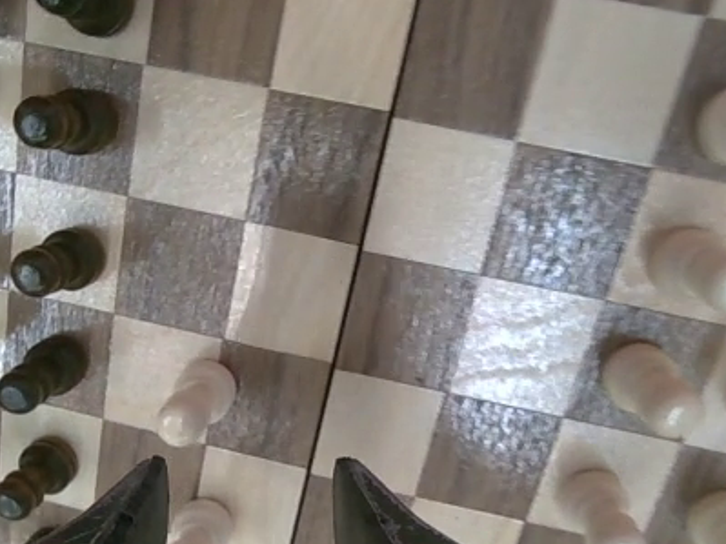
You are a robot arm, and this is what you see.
> If the pale tan pawn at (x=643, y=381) were slid right in the camera's view with the gripper held still, would the two get closer? Answer in JSON.
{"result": "no"}
> For someone behind the camera facing the same way, is the pale tan pawn on their left-hand side? Answer in JSON.
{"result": "no"}
